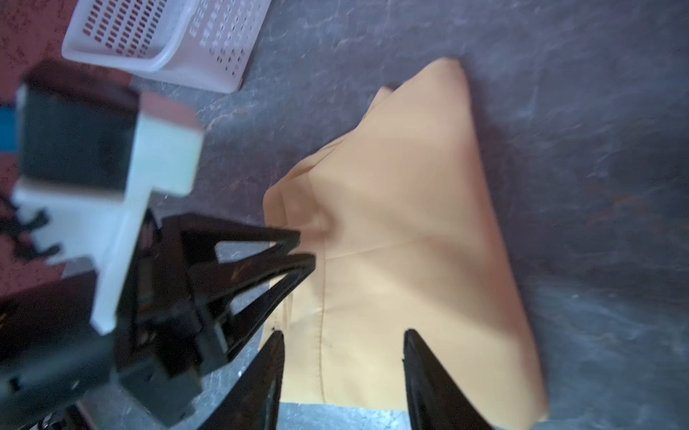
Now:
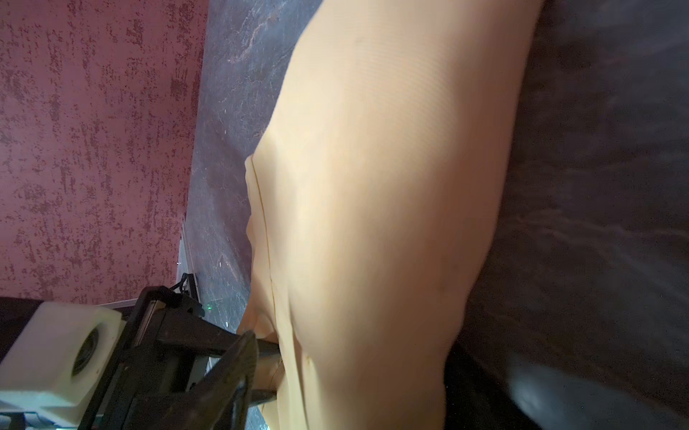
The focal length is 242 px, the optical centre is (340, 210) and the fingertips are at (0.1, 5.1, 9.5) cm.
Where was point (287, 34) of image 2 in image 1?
[258, 122]
